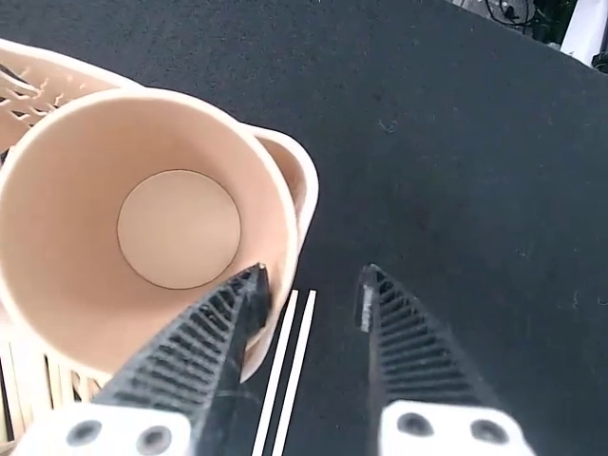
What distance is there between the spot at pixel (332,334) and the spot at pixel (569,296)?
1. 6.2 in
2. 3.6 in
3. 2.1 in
1
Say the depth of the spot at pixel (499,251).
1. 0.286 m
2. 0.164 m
1
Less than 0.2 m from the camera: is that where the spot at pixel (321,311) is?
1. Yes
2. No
2
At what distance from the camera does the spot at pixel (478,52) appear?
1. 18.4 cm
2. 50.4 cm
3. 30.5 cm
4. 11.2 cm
3
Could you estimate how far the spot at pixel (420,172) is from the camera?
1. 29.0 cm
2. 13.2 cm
1
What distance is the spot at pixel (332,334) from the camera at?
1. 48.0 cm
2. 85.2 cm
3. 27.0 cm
3
